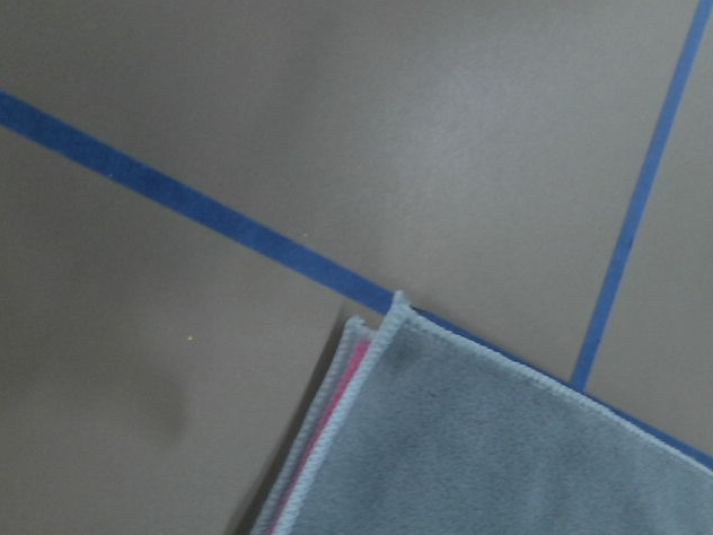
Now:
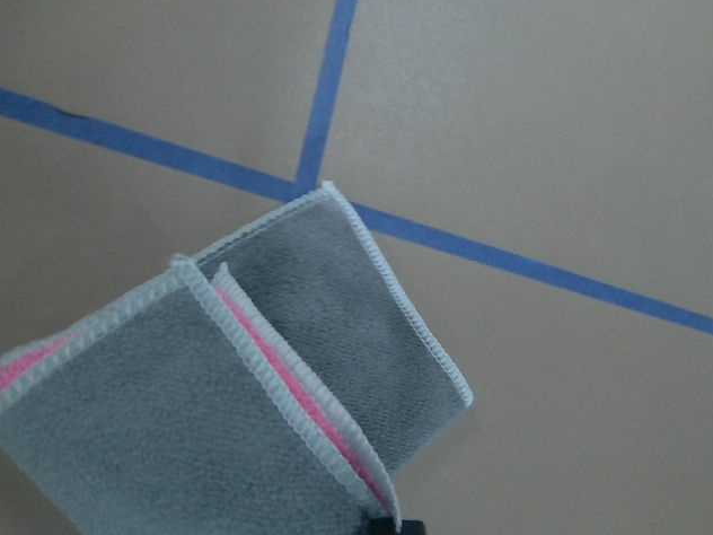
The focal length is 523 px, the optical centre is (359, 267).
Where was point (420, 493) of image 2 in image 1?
out of view
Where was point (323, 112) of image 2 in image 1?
[600, 317]
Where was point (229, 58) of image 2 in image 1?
[539, 260]
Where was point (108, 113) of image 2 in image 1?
[440, 306]
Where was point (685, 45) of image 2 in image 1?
out of view
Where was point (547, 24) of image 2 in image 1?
out of view
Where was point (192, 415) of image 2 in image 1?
out of view
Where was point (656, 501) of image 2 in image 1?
out of view
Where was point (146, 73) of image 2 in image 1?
[474, 271]
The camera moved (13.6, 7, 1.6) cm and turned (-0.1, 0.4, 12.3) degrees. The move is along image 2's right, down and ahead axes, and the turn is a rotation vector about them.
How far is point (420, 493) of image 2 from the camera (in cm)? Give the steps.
Same point in image 1: out of view, so can't triangulate
Estimated depth ≈ 24.6 cm
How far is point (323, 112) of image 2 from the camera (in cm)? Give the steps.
Same point in image 1: (600, 317)
Lens distortion: small
With the camera's turn undone = (600, 317) rotated by (0.1, -0.4, -12.3) degrees = (601, 264)
Disparity in x = 601 − 323 = 278 px
Pixels from centre = 601 − 359 = 242 px
Depth = (focal length × move right − pixels from centre × move ahead) / disparity = (523 × 13.6 − 242 × 1.6) / 278 = (7112.8 − 387.2) / 278 = 6725.6 / 278 = 24.2 cm
